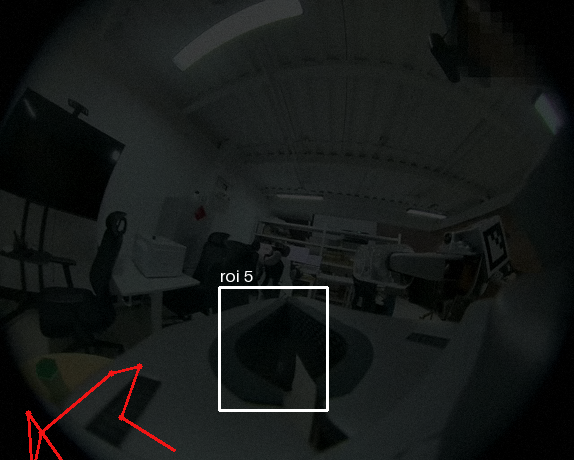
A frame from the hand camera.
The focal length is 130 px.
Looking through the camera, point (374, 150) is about 2.8 m away.
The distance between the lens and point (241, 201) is 4.7 m.
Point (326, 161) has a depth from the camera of 3.5 m.
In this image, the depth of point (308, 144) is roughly 3.2 m.
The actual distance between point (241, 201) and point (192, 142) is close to 2.5 m.
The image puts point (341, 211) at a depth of 6.8 m.
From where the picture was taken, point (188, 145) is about 2.4 m away.
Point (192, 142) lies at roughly 2.5 m from the camera.
